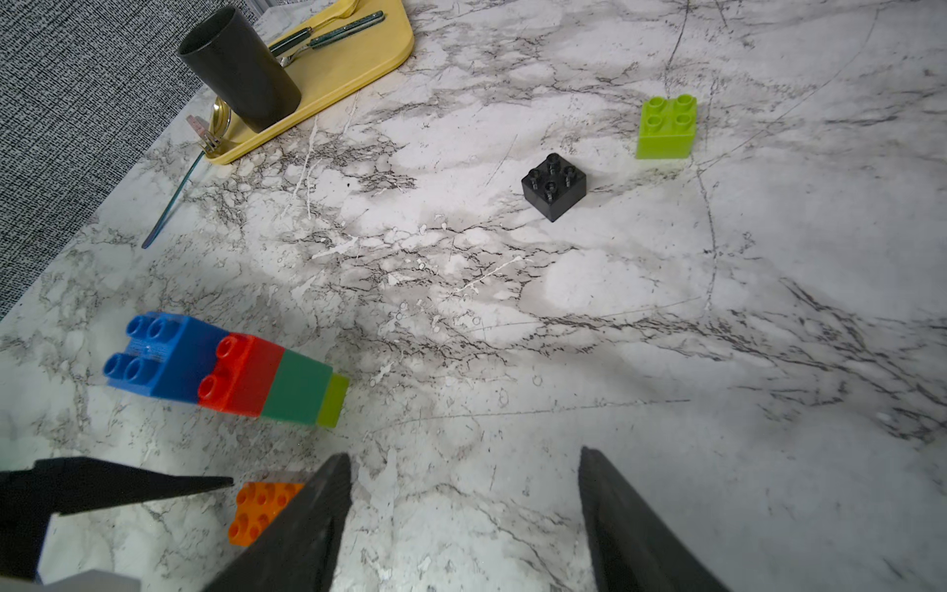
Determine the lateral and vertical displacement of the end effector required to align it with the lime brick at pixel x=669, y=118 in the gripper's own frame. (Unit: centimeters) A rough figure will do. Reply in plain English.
Lining up the fingers on the lime brick at pixel x=669, y=118 means moving them 14 cm right and 8 cm up.
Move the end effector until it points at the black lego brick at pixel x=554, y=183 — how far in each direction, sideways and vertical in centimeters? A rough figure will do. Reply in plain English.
To aim the arm at the black lego brick at pixel x=554, y=183, jog it 6 cm right and 5 cm up.
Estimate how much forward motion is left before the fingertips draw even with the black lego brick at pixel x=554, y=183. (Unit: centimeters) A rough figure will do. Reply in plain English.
Ignoring sideways offset, the black lego brick at pixel x=554, y=183 is ahead of the fingertips along the tool axis by 17 cm.
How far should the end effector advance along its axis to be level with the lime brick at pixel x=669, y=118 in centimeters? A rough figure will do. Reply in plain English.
The approach depth from the fingertips to the lime brick at pixel x=669, y=118 is about 18 cm.
